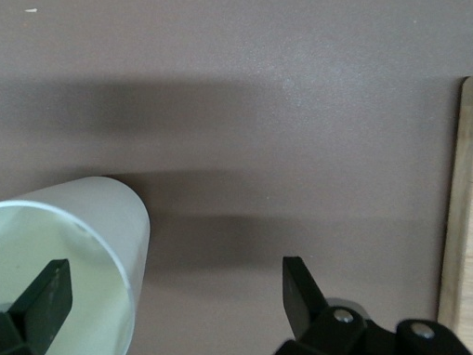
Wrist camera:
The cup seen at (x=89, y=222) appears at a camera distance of 0.12 meters.
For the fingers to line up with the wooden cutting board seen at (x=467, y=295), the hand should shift 0.15 meters right.
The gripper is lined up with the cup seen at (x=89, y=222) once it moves 0.03 meters left and 0.03 meters up.
